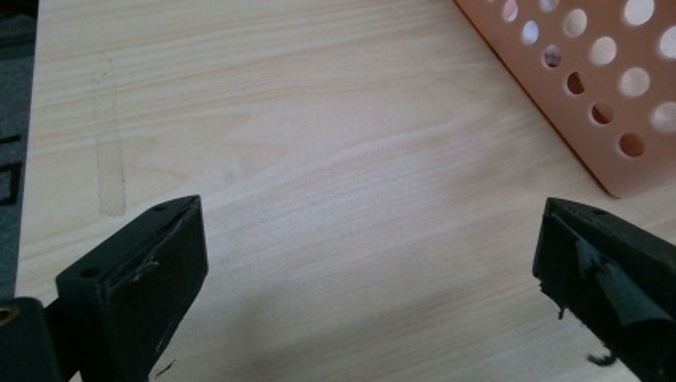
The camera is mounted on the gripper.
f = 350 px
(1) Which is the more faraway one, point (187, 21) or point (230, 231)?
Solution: Point (187, 21).
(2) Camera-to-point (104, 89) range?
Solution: 15.5 cm.
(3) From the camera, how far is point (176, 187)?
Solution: 13.4 cm.
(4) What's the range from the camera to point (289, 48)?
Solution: 16.9 cm.
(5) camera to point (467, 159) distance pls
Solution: 14.3 cm.
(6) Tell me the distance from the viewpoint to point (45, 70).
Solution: 15.9 cm.
